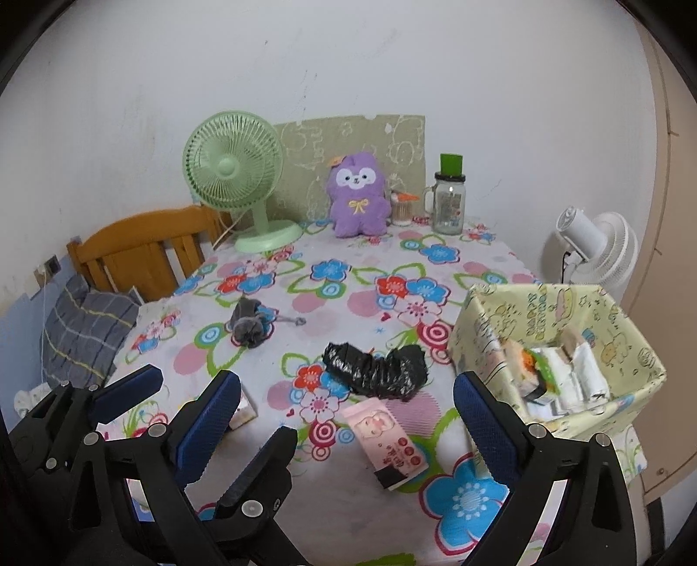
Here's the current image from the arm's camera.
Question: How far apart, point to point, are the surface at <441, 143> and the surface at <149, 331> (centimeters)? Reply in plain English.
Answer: Measured in 3D, the distance from the surface at <441, 143> to the surface at <149, 331> is 78.0 cm.

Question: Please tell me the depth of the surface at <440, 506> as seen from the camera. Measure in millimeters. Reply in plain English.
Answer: The camera is separated from the surface at <440, 506> by 159 mm.

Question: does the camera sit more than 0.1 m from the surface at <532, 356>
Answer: yes

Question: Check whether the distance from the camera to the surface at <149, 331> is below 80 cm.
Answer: yes

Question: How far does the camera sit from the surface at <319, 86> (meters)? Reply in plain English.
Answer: The surface at <319, 86> lies at roughly 0.516 m from the camera.

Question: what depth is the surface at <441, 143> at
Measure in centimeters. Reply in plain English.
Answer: Relative to the camera, the surface at <441, 143> sits at a depth of 58.6 cm.

